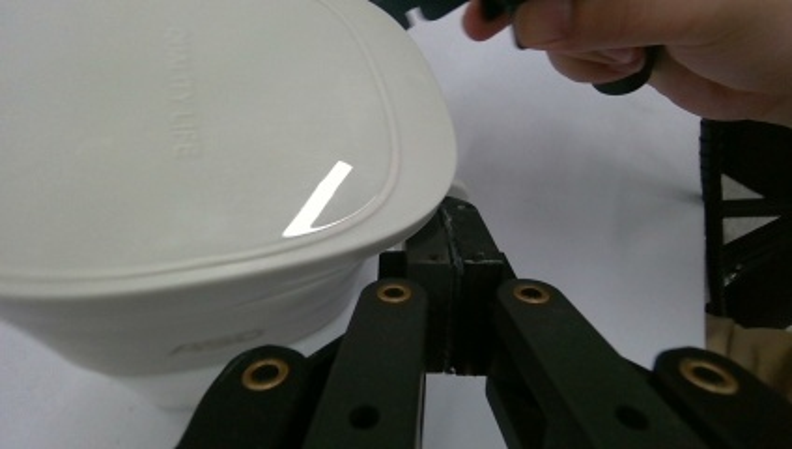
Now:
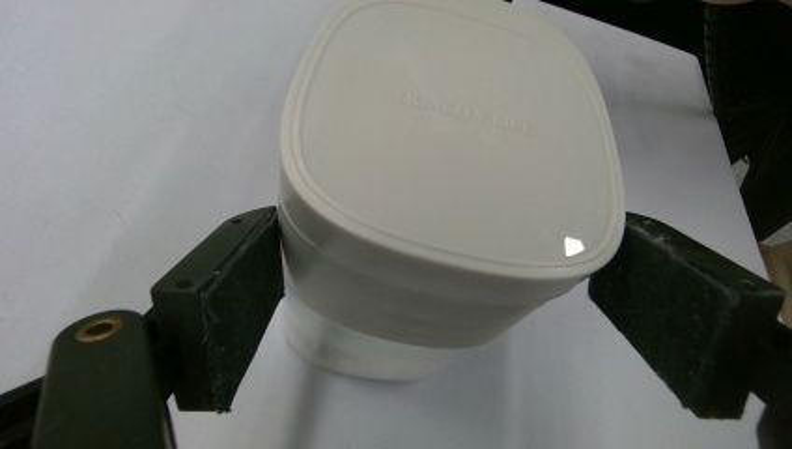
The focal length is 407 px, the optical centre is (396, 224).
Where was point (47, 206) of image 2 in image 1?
out of view
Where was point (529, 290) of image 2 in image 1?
moved
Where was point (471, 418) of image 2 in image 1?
hidden
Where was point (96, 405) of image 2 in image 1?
on the gripper
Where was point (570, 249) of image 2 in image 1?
moved
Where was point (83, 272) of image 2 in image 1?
out of view
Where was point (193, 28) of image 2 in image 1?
out of view
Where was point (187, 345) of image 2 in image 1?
on the gripper
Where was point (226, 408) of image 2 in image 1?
on the gripper
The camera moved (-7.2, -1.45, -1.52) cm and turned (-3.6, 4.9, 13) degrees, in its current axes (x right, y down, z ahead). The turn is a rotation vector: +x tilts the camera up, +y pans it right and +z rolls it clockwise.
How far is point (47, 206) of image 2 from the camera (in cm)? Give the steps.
Match in image 1: out of view, so can't triangulate
Depth ≈ 17.3 cm
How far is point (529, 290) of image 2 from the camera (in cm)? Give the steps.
Match in image 1: it moved, so can't triangulate
Depth ≈ 8.5 cm
